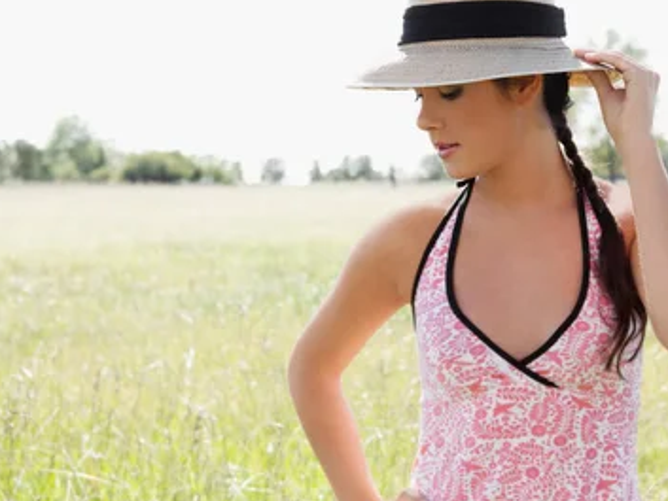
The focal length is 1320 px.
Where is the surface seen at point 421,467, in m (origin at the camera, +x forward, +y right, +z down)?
(2.42, 0.16, 0.40)

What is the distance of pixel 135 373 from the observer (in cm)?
680

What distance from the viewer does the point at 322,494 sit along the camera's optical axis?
471 centimetres

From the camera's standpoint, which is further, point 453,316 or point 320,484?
point 320,484

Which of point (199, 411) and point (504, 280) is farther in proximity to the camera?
point (199, 411)

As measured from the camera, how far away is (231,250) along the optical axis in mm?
19736

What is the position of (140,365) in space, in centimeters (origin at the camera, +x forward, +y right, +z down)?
(731, -106, 64)

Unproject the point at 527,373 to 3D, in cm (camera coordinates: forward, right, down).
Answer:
(226, 33, 21)

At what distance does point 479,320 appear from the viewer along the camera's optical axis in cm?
233

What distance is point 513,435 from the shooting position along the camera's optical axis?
7.52 ft

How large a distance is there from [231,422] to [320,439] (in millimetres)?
3285

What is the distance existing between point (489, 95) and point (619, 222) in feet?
1.10

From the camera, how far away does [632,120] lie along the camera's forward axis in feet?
7.27

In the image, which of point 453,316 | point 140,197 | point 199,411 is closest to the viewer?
point 453,316

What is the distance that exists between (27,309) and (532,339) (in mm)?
9481

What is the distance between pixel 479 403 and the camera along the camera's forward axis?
231 cm

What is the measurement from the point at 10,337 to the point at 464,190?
7160 millimetres

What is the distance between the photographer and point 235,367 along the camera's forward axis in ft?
23.1

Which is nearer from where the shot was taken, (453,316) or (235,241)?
(453,316)

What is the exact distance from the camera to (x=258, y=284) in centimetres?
1326

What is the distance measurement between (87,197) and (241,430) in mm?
39750

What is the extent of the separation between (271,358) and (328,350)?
4578 millimetres

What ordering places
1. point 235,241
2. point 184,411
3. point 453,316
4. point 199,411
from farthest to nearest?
point 235,241 > point 184,411 > point 199,411 > point 453,316
